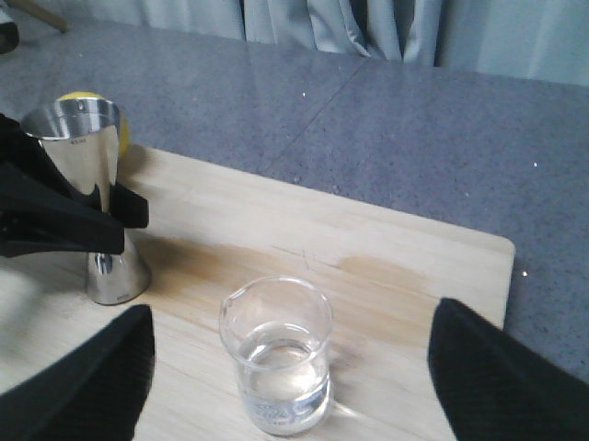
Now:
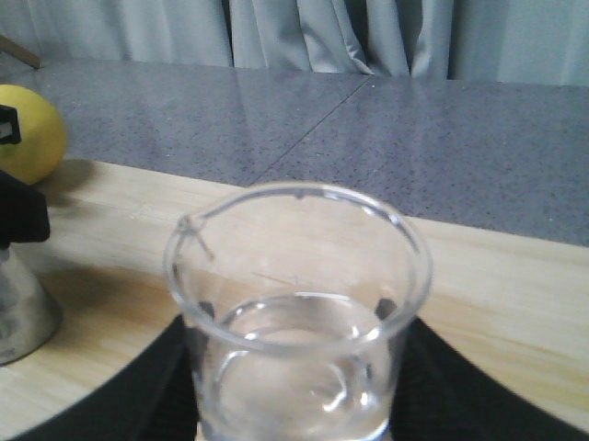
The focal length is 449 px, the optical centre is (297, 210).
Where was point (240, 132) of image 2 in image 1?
[256, 117]
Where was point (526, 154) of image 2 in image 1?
[481, 150]
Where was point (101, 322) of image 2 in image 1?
[179, 278]
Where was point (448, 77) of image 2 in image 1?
[434, 64]
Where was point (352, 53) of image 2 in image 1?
[352, 38]
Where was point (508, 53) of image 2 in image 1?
[487, 46]
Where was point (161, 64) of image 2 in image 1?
[179, 33]
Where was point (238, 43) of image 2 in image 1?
[250, 19]
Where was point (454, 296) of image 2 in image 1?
[403, 267]
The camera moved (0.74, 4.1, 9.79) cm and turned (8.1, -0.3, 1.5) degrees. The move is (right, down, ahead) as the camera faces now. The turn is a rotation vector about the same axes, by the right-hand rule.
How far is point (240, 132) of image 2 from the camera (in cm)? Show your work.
Match in image 1: (256, 117)
Lens distortion: small
Without the rotation = (256, 117) rotated by (-8.1, 0.3, -1.5) degrees = (258, 183)
Disparity in y = 183 - 132 = 51 px
Pixels from centre = 183 - 210 = -27 px
Depth = (focal length × move down - pixels from centre × move ahead) / disparity = (449 × 4.1 - (-27) × 9.79) / 51 = (1840.9 - (-264.33)) / 51 = 2105.23 / 51 = 41.3 cm
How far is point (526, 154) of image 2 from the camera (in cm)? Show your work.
Match in image 1: (481, 150)
Lens distortion: small
Without the rotation = (481, 150) rotated by (-8.1, 0.3, -1.5) degrees = (481, 209)
Disparity in y = 209 - 154 = 55 px
Pixels from centre = 209 - 210 = -1 px
Depth = (focal length × move down - pixels from centre × move ahead) / disparity = (449 × 4.1 - (-1) × 9.79) / 55 = (1840.9 - (-9.79)) / 55 = 1850.69 / 55 = 33.6 cm
